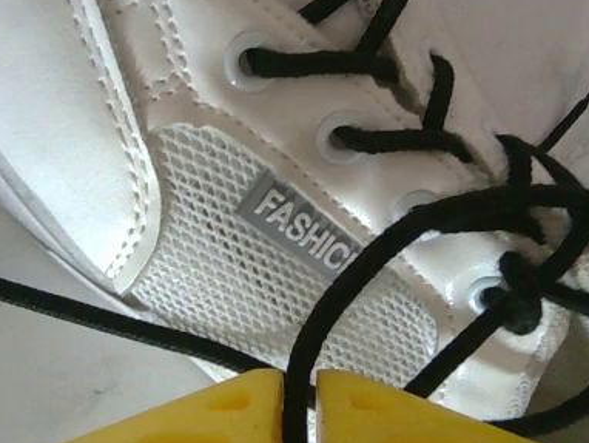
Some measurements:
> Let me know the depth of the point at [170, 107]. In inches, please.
3.6 inches
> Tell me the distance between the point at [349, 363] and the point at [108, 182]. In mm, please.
55 millimeters
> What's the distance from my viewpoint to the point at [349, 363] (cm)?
11.5 centimeters
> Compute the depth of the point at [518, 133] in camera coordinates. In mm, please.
240 millimeters
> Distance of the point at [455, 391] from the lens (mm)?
117 millimeters
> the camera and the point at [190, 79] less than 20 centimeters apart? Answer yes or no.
yes
